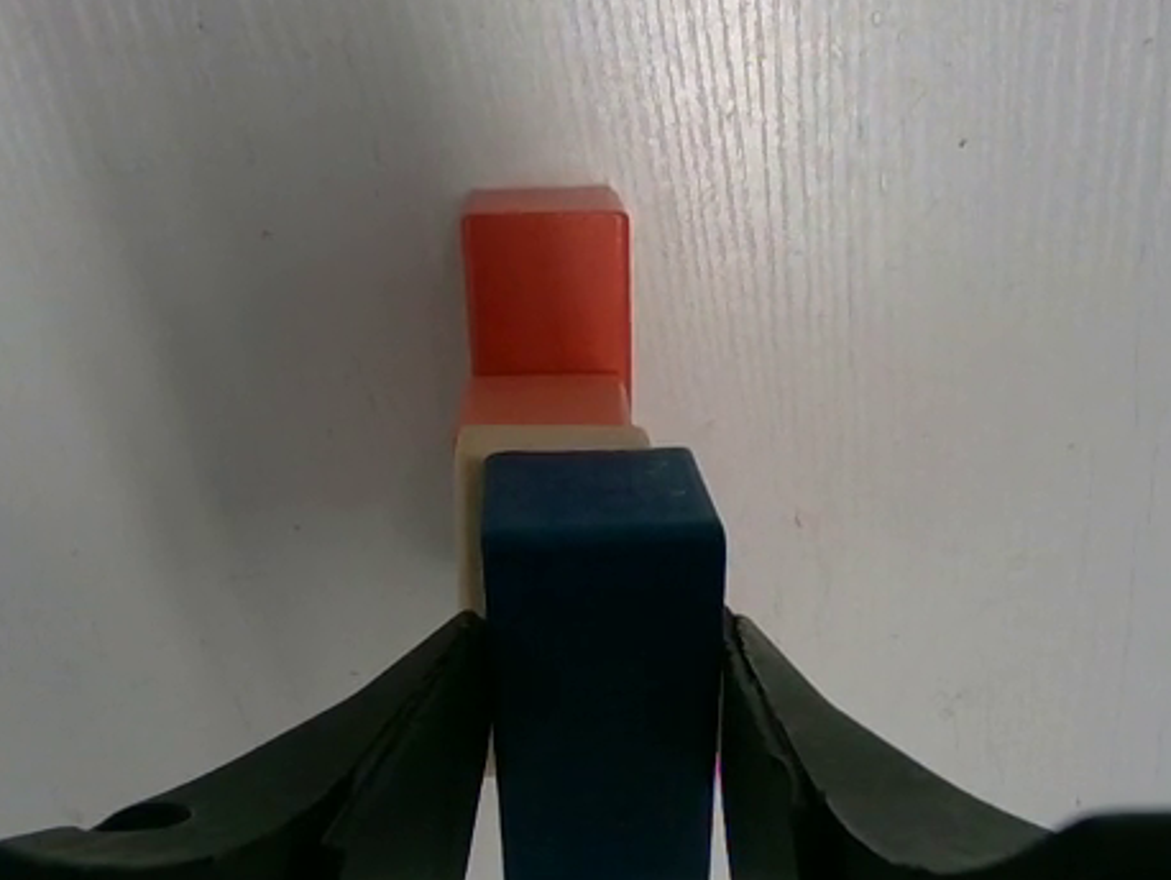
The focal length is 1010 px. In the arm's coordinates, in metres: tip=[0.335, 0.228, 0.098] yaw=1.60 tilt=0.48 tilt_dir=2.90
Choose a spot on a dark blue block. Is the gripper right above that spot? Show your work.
Dark blue block: at (602, 543)
Spot straight below the gripper: (602, 633)
Offset right in the picture ≈ -0.001 m
Offset up in the picture ≈ 0.022 m
Picture right, in the arm's axes = (cos(yaw), sin(yaw)) = (cos(1.60), sin(1.60)) = (-0.029, 1.000)
Picture up, in the arm's axes = (-sin(yaw), cos(yaw)) = (-1.000, -0.029)
Move = offset right × picture right + offset up × picture up = -0.001 × (-0.029, 1.000) + 0.022 × (-1.000, -0.029) = (-0.022, -0.002) m
New position = tip + move = (0.335, 0.228) + (-0.022, -0.002) = (0.313, 0.226) m
Distance to move = √((-0.022)² + (-0.002)²) = 0.022 m
Lined up (within 0.02 m)? 0.022 ≥ 0.02, so no
